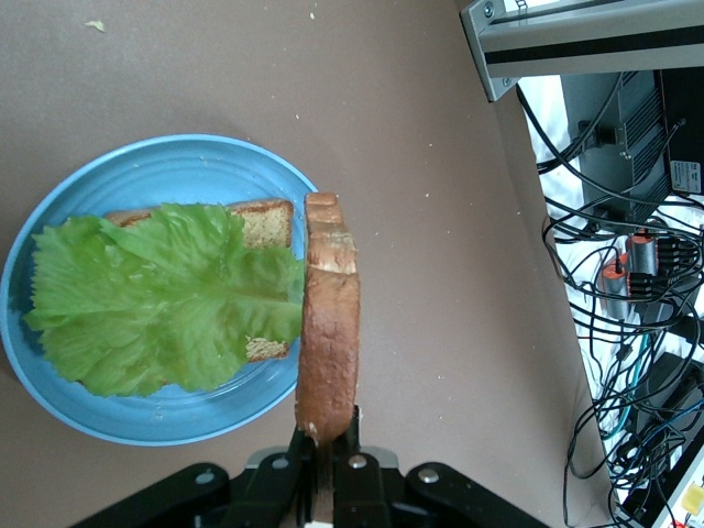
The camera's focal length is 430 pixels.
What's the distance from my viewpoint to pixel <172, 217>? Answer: Approximately 22 centimeters.
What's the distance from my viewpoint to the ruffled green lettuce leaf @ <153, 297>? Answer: Approximately 23 centimeters.
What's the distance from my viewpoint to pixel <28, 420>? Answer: Approximately 25 centimeters.
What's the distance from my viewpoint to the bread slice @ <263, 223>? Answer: Approximately 27 centimeters.
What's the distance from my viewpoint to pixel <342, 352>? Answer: Approximately 12 centimeters.
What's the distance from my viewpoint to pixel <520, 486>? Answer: Approximately 68 centimeters.
